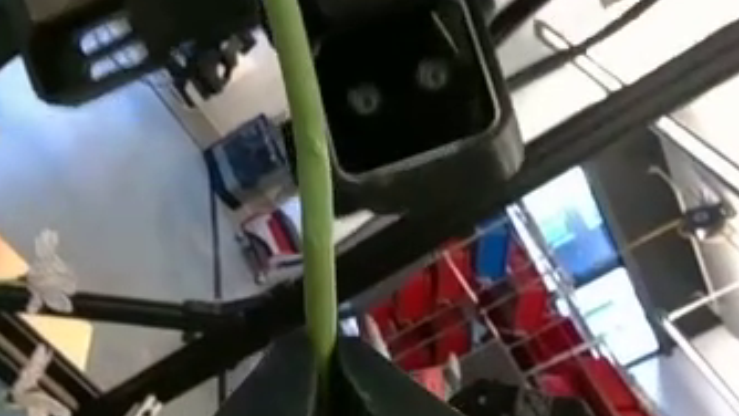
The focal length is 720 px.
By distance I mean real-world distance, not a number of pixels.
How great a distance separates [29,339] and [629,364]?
5.065 m

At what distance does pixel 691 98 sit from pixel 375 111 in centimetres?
56.2

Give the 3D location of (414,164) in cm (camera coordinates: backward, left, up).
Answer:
(-19.8, -1.1, 1.1)

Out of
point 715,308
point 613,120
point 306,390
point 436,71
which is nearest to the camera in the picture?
point 306,390

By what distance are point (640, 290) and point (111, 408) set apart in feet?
16.164

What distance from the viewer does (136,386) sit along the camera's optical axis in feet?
2.365

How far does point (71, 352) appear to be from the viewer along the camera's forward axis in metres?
0.775

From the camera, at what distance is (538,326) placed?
490.9 centimetres

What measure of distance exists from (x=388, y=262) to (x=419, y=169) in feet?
1.604

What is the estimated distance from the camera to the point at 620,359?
521.8cm

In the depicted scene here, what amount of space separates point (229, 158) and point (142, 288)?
93.84 inches

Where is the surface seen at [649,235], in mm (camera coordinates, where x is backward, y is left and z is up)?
(-5155, -1849, -196)

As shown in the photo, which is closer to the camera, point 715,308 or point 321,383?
point 321,383

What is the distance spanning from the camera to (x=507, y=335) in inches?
192.46

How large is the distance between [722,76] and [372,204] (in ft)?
1.877

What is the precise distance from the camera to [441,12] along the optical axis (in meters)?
0.189

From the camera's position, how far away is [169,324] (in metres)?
0.684

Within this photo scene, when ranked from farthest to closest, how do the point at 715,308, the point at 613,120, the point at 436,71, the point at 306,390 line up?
the point at 715,308 → the point at 613,120 → the point at 436,71 → the point at 306,390

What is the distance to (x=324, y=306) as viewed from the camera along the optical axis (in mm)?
100

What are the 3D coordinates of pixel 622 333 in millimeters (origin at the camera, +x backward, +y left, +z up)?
(-5202, -1711, -869)

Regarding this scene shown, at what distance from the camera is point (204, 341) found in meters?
0.708

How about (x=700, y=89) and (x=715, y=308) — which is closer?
(x=700, y=89)

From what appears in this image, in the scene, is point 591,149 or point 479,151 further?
point 591,149
